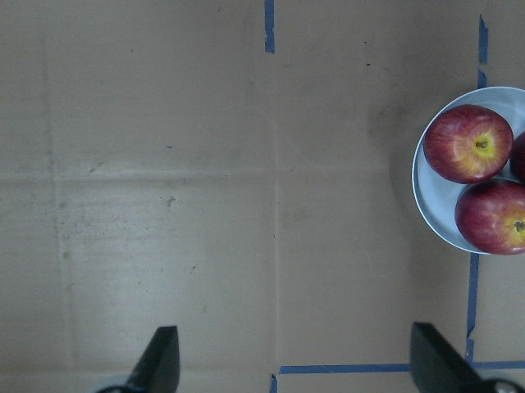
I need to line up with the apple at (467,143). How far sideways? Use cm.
That's 17.8 cm to the right.
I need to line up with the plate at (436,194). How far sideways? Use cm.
That's 17.8 cm to the right.
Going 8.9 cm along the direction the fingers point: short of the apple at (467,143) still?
Yes.
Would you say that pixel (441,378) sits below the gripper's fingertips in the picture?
Yes.
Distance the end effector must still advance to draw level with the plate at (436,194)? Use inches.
Approx. 10.6 in.
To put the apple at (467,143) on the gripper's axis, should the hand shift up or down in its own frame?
The gripper should go up.
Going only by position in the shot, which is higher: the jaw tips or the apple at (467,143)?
The apple at (467,143) is higher in the shot.
